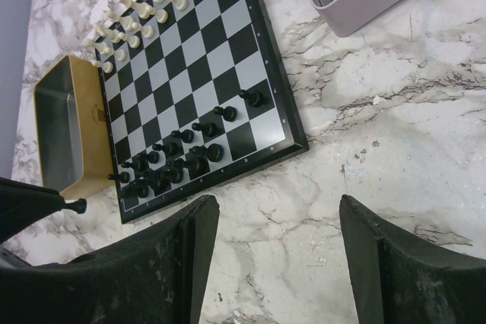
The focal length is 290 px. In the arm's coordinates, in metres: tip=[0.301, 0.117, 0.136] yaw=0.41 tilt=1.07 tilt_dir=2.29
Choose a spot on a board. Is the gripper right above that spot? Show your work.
Board: pixel (209, 55)
Where the gripper would land: (350, 200)
Error right in the picture ~ -0.145 m
Error up in the picture ~ 0.158 m
Picture right, in the arm's axes = (cos(yaw), sin(yaw)) = (cos(0.41), sin(0.41)) = (0.917, 0.399)
Picture up, in the arm's axes = (-sin(yaw), cos(yaw)) = (-0.399, 0.917)
Move = error right * picture right + error up * picture up = -0.145 * (0.917, 0.399) + 0.158 * (-0.399, 0.917) = (-0.196, 0.087) m
New position = tip + move = (0.301, 0.117) + (-0.196, 0.087) = (0.105, 0.204) m
Length of the move = sqrt((-0.196)**2 + 0.087**2) = 0.214 m
Lined up (within 0.02 m)? 0.214 >= 0.02, so no
